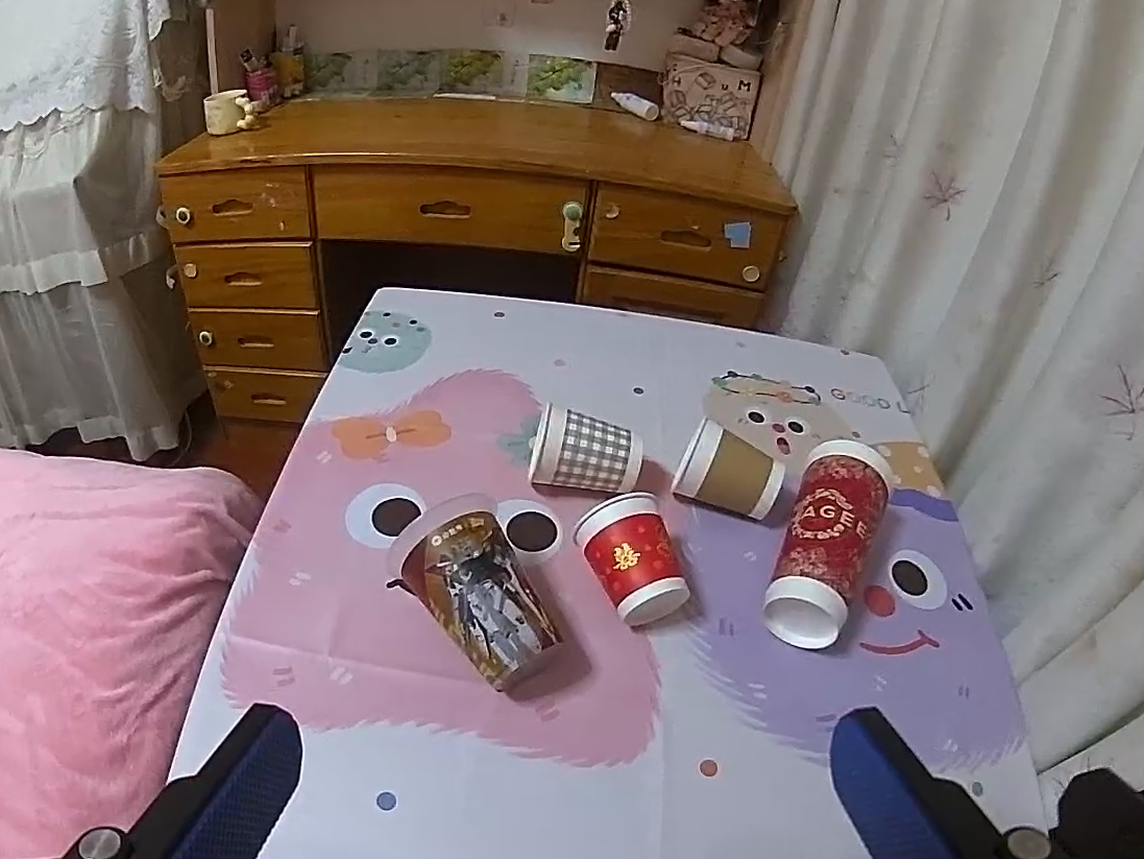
Query: If you scatter-plot the objects' pixel coordinates on matplotlib's default y-up axes without inverting them, which of the dark printed cup seen at (487, 607) or the grey checked cup seen at (586, 447) is plotted higher?
Result: The dark printed cup.
Query: Suppose a toy car drives from the tall red patterned cup seen at (826, 543) straight to the photo's left side. Does it have to cross the middle of the photo?
Result: Yes.
Query: In a mirrored copy of the camera image, which side of the tall red patterned cup seen at (826, 543) would the small red cup seen at (631, 557) appear on: right or left?
Result: Right.
